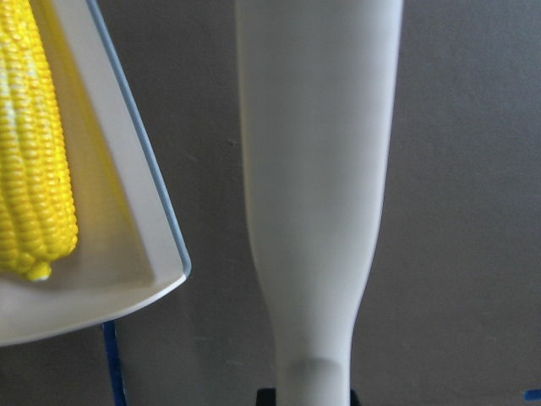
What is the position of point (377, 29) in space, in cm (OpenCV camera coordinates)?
(4.6, -7.5, 17.0)

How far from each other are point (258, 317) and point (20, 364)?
19.6 centimetres

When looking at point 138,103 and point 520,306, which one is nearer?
point 138,103

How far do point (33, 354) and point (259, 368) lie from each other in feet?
0.60

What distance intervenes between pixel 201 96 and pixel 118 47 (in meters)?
0.07

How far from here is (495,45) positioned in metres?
0.28

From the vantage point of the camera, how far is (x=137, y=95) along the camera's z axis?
28.1 cm

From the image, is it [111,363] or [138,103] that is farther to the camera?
[111,363]

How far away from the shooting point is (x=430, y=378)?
0.33 m

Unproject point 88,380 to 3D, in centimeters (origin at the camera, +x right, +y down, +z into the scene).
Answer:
(-15.0, 14.6, 31.9)

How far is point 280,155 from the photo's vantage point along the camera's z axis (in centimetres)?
13.5

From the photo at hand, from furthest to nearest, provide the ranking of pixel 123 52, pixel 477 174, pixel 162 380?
pixel 162 380 → pixel 477 174 → pixel 123 52

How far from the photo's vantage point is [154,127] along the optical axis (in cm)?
28.5

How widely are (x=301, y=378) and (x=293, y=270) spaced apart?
0.113 ft

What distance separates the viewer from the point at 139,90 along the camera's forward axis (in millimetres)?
281

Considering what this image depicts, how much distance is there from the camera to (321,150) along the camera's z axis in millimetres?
136

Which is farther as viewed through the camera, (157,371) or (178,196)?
(157,371)

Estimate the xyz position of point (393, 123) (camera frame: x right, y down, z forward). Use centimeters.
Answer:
(9.1, -5.8, 29.2)

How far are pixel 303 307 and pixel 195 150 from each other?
187 millimetres

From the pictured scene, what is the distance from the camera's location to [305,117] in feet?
0.44

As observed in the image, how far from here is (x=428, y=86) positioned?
28.8 centimetres

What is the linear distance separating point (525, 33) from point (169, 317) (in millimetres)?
344

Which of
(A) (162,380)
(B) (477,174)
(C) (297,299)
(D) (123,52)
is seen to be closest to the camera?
(C) (297,299)
